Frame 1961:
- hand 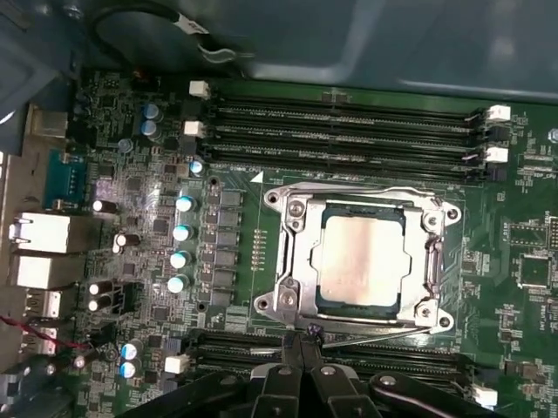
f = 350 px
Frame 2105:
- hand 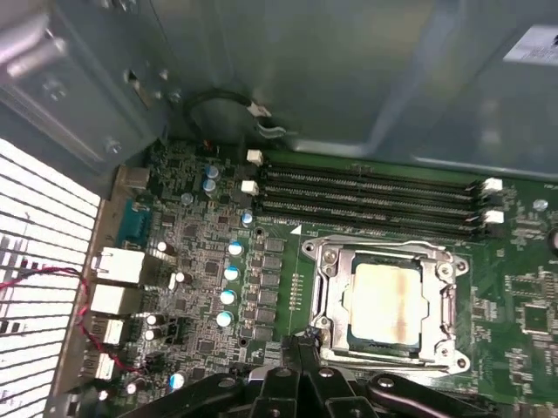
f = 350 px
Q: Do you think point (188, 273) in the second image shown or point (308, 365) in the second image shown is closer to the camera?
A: point (308, 365) in the second image shown
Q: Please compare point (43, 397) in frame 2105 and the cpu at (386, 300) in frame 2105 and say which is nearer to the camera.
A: point (43, 397) in frame 2105
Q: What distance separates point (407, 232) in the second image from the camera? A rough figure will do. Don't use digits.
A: twenty-two centimetres
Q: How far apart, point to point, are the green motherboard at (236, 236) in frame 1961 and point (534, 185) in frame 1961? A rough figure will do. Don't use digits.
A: sixteen centimetres
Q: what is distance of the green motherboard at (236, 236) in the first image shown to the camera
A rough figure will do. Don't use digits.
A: eighteen centimetres
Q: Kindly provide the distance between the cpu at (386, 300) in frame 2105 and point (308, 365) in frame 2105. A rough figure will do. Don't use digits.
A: ten centimetres
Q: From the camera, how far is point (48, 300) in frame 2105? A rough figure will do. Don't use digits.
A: fifteen centimetres
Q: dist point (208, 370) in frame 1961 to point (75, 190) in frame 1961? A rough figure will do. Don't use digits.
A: twelve centimetres
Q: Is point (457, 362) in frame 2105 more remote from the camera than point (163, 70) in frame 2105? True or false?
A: true
